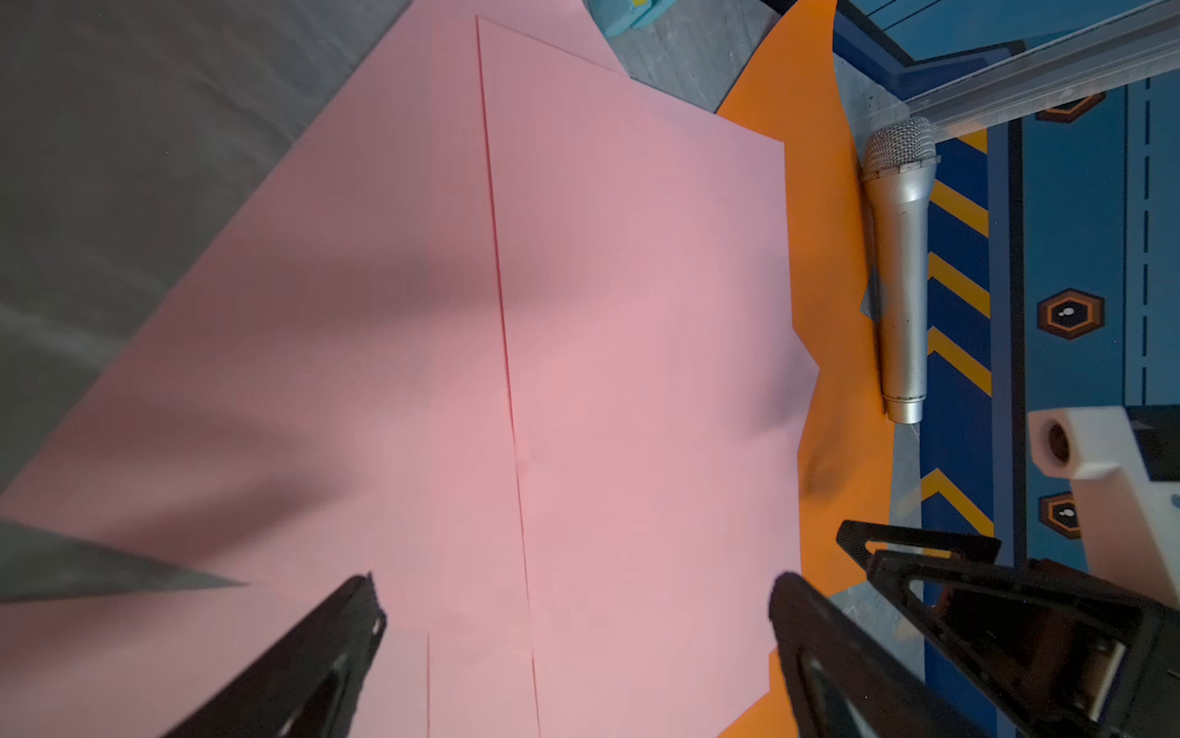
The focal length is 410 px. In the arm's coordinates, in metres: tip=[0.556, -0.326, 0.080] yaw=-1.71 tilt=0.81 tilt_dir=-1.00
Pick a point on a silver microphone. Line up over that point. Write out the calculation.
Silver microphone: at (900, 267)
Where the gripper would land: (475, 527)
Offset right in the image ≈ 0.343 m
Offset up in the image ≈ 0.127 m
Image right, in the arm's axes = (cos(yaw), sin(yaw)) = (cos(-1.71), sin(-1.71)) = (-0.139, -0.990)
Image up, in the arm's axes = (-sin(yaw), cos(yaw)) = (0.990, -0.139)
Move = offset right × image right + offset up × image up = 0.343 × (-0.139, -0.990) + 0.127 × (0.990, -0.139) = (0.078, -0.357) m
New position = tip + move = (0.556, -0.326) + (0.078, -0.357) = (0.634, -0.683) m
Length of the move = √(0.078² + (-0.357)²) = 0.365 m
Lined up before the move (within 0.02 m)? 0.365 ≥ 0.02, so no
